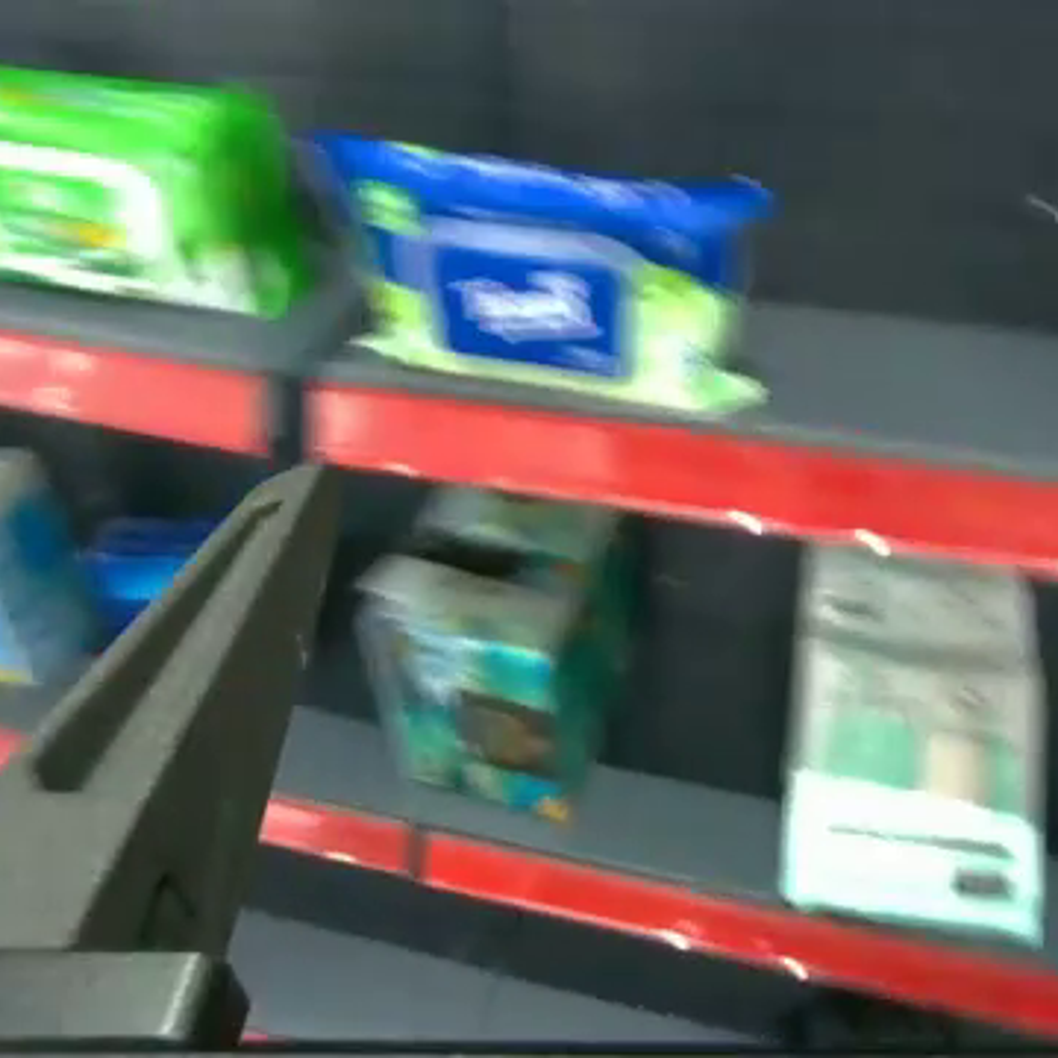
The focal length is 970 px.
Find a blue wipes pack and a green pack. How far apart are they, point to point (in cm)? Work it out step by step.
Blue wipes pack: pixel (548, 274), depth ≈ 42.2 cm
Green pack: pixel (104, 180), depth ≈ 47.2 cm
Offset across the image ≈ 23.1 cm
Depth offset = 47.2 - 42.2 = 5.0 cm
Straight-line distance = √(offset across the image² + depth offset²) = √(23.1² + 5.0²) = 23.6 cm
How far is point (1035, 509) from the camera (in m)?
0.42
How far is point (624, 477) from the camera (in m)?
0.46
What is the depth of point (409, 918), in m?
1.01
